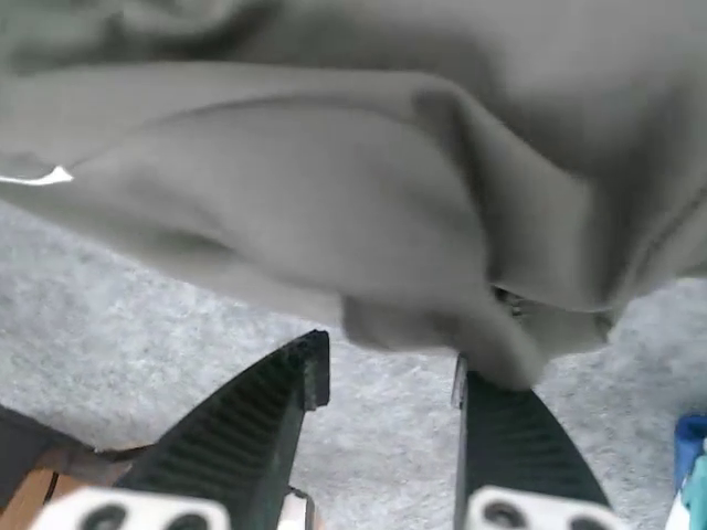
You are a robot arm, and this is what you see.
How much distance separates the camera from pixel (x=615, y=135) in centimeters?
12.0 centimetres
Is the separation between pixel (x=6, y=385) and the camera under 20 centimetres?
nope
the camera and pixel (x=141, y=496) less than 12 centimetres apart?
yep
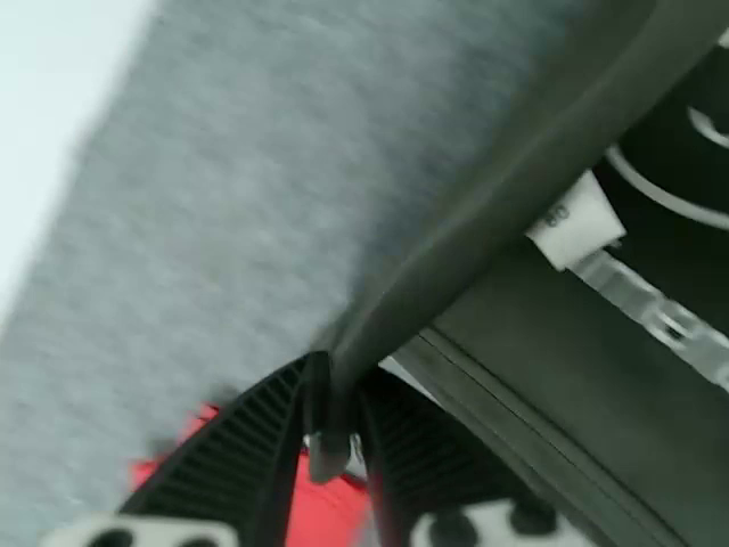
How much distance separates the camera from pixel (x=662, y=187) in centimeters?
16.0 centimetres
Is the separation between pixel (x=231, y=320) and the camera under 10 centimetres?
nope
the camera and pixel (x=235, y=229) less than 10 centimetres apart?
nope
